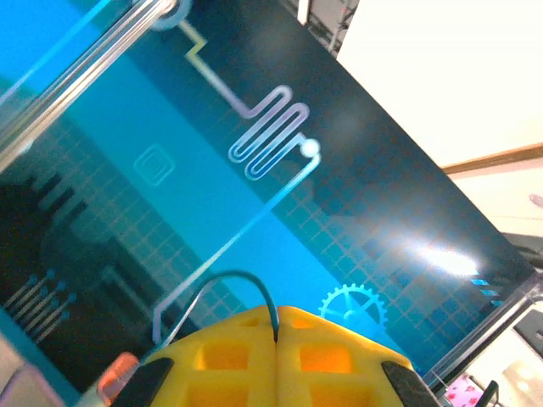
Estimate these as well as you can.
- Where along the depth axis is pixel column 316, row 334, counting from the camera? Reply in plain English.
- 7.4 cm or so.
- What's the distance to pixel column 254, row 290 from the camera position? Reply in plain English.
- Looks like 73.2 cm.
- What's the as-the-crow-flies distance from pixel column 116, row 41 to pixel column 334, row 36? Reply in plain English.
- I get 301.4 cm.
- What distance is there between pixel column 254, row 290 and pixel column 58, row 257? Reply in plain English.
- It's about 45.4 cm.
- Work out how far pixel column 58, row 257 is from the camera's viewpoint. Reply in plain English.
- Close to 74.7 cm.
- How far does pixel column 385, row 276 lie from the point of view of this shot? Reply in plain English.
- About 71.9 cm from the camera.
